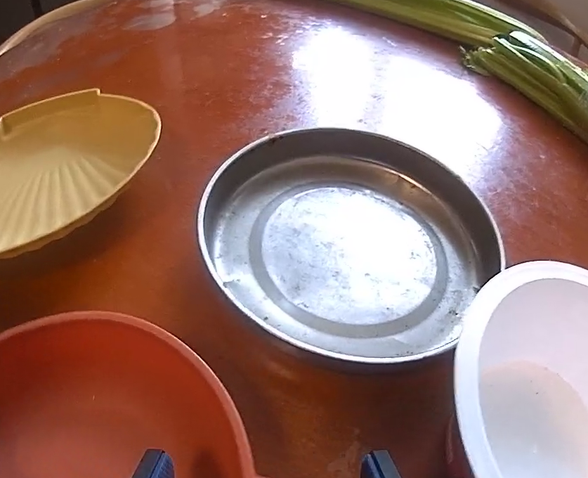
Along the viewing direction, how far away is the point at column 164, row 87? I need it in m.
0.311 m
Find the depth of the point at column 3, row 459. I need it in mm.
123 mm
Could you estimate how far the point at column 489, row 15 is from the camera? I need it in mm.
388 mm
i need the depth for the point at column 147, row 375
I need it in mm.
140 mm
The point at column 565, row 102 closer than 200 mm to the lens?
no
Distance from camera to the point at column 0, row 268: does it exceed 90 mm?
yes
